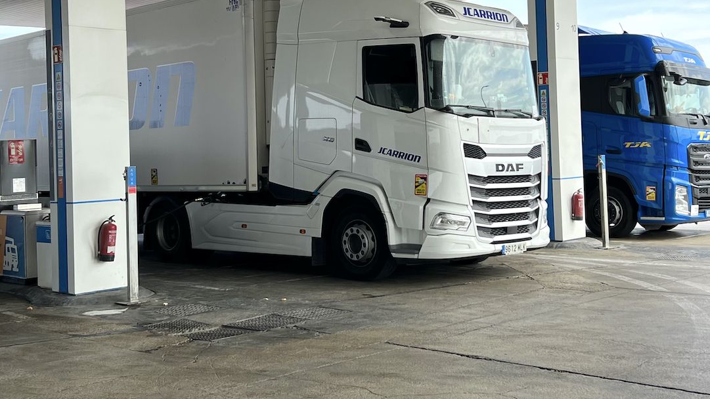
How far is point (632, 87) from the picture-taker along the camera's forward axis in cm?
1555

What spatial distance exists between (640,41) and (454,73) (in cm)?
636

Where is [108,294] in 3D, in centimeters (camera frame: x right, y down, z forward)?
(-269, 103, 1017)

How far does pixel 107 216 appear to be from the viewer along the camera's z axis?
10154 millimetres

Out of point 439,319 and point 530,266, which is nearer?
point 439,319

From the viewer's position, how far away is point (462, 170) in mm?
10359

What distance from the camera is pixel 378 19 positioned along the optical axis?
10.7m

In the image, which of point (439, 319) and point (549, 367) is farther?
point (439, 319)

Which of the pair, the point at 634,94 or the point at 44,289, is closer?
the point at 44,289

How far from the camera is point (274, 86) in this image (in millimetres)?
11674

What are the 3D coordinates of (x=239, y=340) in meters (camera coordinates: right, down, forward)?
(-0.98, 1.19, 7.95)

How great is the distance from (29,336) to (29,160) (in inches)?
176

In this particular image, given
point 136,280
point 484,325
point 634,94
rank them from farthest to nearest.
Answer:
1. point 634,94
2. point 136,280
3. point 484,325

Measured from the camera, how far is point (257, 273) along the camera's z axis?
12.3 m

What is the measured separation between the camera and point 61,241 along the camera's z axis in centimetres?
1003

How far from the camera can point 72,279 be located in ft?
32.5

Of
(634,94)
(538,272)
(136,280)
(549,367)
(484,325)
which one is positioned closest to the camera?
(549,367)

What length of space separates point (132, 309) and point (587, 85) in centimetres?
967

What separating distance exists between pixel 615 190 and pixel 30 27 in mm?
14538

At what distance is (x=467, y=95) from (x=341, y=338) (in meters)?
3.93

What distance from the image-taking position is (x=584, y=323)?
27.3 ft

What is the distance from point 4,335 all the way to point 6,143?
4093mm

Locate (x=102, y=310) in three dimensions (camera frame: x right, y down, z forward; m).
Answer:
(-2.58, 1.13, 9.52)
